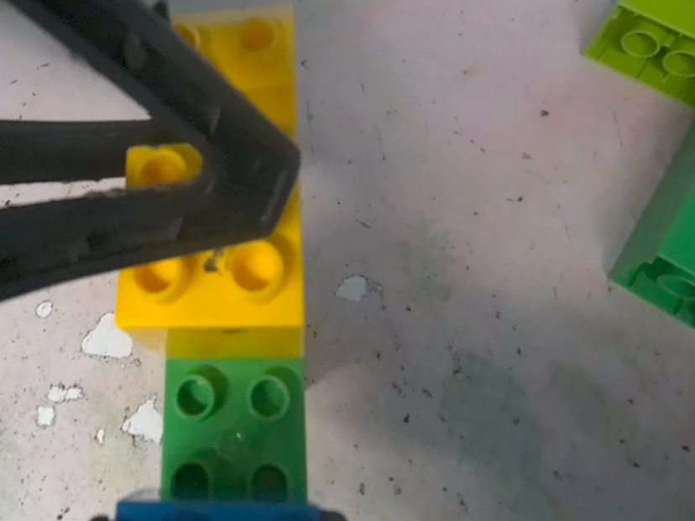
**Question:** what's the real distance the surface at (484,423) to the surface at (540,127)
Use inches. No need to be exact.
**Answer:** 5

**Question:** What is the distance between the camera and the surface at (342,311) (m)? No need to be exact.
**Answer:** 0.23

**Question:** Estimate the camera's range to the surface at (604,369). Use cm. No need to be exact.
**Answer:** 24

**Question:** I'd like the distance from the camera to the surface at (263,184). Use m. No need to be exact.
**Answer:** 0.09

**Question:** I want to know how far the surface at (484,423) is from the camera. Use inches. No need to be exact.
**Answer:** 9

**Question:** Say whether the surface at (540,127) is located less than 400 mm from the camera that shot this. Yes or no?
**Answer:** Yes

